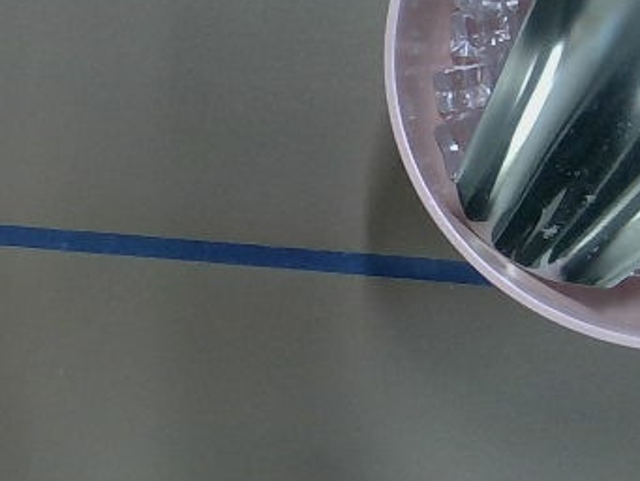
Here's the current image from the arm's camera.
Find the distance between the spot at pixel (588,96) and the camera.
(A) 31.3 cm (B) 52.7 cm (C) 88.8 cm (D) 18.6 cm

(A) 31.3 cm

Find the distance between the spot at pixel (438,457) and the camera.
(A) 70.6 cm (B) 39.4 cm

(B) 39.4 cm

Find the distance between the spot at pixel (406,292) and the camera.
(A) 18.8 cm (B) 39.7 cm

(B) 39.7 cm

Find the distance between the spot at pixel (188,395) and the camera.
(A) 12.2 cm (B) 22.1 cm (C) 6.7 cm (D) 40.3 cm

(D) 40.3 cm

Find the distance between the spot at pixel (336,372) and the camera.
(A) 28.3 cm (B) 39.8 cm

(B) 39.8 cm

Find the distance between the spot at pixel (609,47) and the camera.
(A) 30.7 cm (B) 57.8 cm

(A) 30.7 cm

